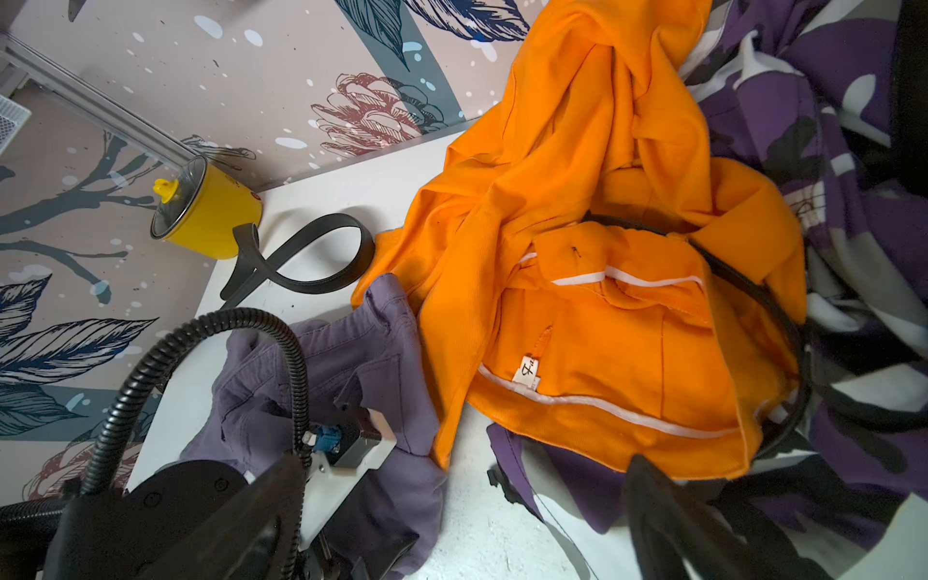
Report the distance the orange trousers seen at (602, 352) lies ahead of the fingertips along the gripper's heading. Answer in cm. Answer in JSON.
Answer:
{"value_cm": 17.2}
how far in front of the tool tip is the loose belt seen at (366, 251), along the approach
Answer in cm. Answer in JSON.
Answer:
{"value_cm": 37.6}
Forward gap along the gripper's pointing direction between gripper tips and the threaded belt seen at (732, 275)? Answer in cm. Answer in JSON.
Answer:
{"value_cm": 13.8}
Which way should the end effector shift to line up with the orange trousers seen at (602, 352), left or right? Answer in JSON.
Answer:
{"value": "right"}
